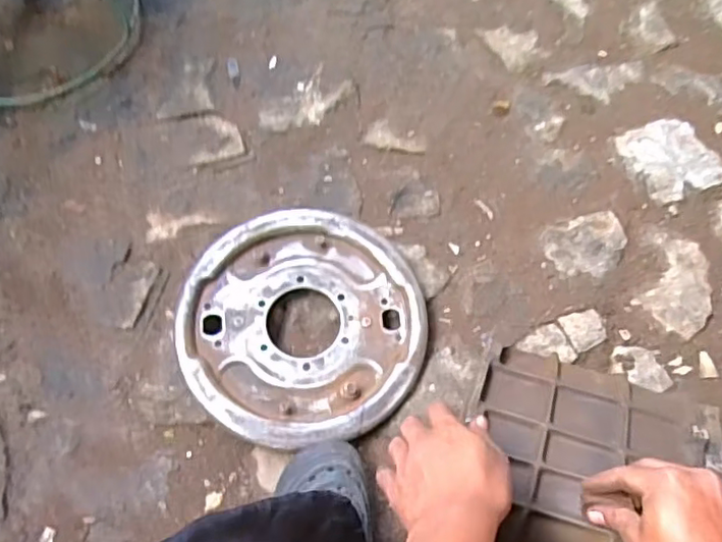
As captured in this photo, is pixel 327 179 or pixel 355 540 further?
pixel 327 179

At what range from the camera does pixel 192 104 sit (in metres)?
0.974

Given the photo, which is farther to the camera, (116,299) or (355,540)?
(116,299)

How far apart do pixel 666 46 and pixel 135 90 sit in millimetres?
840

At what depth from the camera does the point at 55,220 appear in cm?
89.3

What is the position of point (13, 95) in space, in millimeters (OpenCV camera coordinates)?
(-512, -260, 979)

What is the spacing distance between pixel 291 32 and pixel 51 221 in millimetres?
464

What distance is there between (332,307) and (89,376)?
1.008 feet

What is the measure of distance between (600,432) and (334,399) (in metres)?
0.308

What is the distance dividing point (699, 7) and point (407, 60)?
19.98 inches

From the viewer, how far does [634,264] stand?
0.849 m

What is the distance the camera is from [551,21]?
104.1 cm

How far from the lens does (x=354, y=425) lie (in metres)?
0.738

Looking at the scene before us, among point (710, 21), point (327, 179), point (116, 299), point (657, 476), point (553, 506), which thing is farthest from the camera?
point (710, 21)

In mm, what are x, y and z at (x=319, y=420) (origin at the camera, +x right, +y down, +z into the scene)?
(-48, 174, 748)

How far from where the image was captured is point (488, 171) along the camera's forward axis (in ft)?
3.042

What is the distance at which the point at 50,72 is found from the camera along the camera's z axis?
99.8 cm

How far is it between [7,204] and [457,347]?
638 mm

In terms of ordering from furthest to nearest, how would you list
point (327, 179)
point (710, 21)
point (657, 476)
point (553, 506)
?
point (710, 21)
point (327, 179)
point (553, 506)
point (657, 476)

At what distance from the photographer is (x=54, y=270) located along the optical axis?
0.865 meters

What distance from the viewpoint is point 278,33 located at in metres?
1.035

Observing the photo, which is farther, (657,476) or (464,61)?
(464,61)

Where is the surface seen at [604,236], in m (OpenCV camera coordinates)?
(0.338, -0.047, 0.865)
